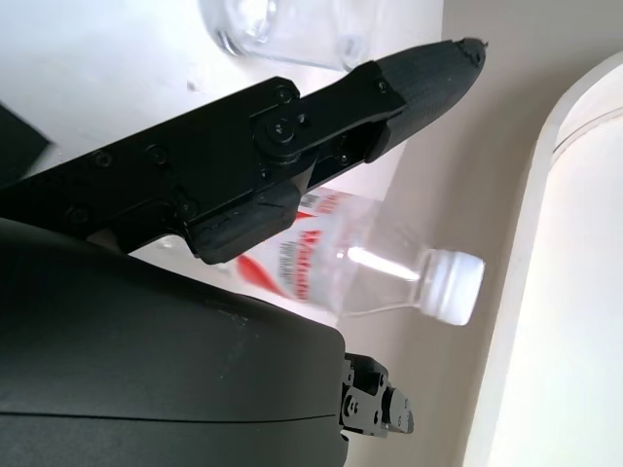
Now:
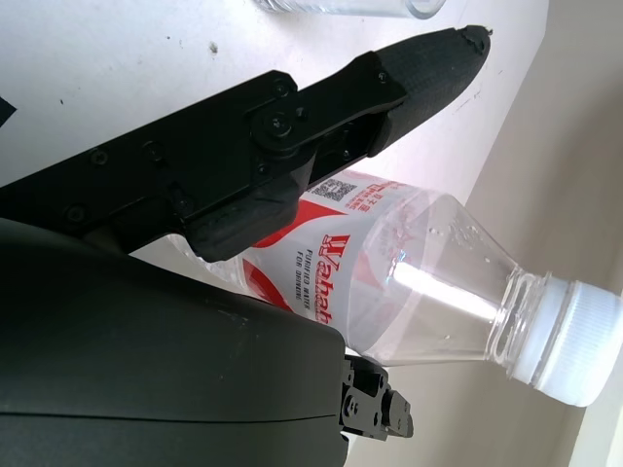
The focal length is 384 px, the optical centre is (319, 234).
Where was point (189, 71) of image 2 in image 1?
[174, 105]
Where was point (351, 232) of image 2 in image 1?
[321, 228]
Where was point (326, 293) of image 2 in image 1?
[304, 270]
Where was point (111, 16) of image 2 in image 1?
[123, 67]
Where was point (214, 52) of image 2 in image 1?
[192, 89]
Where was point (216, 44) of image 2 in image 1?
[193, 83]
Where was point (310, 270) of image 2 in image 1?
[291, 256]
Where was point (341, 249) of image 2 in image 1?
[314, 240]
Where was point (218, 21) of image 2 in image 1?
[196, 65]
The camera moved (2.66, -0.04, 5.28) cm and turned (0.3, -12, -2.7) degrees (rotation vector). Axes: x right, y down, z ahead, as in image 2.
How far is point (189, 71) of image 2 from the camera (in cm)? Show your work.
Match in image 1: (174, 105)
Lens distortion: small
Corrected for the turn = (174, 105) rotated by (-0.3, 12, 2.7) degrees = (266, 109)
Shift in x = 266 - 189 = 77 px
Pixels from centre = 266 - 319 = -53 px
Depth = (focal length · move right - pixels from centre · move ahead) / shift = (384 · 2.66 - (-53) · 5.28) / 77 = (1021.44 - (-279.84)) / 77 = 1301.28 / 77 = 16.9 cm
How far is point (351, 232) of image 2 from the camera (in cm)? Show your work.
Match in image 1: (321, 228)
Lens distortion: small
Corrected for the turn = (321, 228) rotated by (-0.3, 12, 2.7) degrees = (403, 232)
Shift in x = 403 - 351 = 52 px
Pixels from centre = 403 - 319 = 84 px
Depth = (focal length · move right - pixels from centre · move ahead) / shift = (384 · 2.66 - 84 · 5.28) / 52 = (1021.44 - 443.52) / 52 = 577.92 / 52 = 11.1 cm
